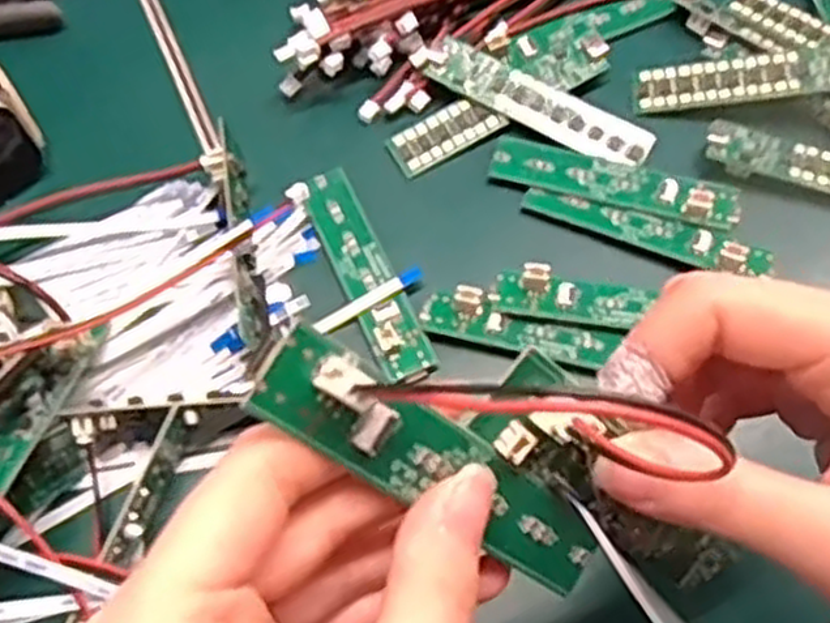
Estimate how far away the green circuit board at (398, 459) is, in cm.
17.8
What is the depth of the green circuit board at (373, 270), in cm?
32.0
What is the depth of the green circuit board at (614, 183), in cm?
32.9
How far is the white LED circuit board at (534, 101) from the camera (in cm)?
33.9
